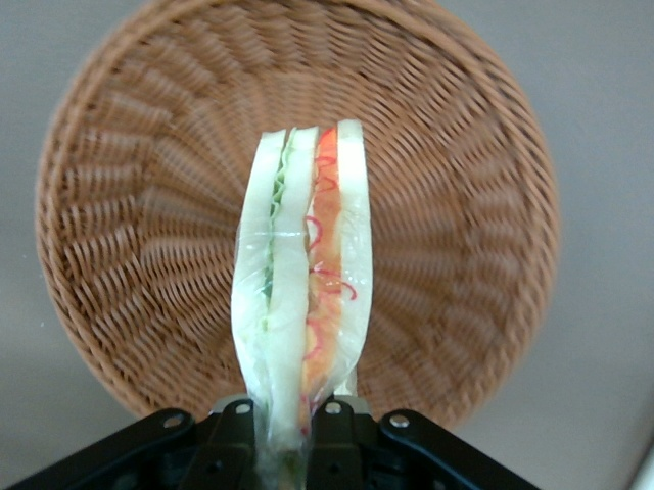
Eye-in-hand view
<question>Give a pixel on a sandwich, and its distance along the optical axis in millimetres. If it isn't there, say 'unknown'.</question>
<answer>(302,276), 137 millimetres</answer>
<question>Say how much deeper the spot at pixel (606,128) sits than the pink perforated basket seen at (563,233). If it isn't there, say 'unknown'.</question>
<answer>unknown</answer>
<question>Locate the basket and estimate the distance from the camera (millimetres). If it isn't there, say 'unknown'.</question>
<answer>(460,204), 252 millimetres</answer>
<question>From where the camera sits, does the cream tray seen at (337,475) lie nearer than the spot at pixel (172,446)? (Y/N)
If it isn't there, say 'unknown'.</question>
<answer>unknown</answer>
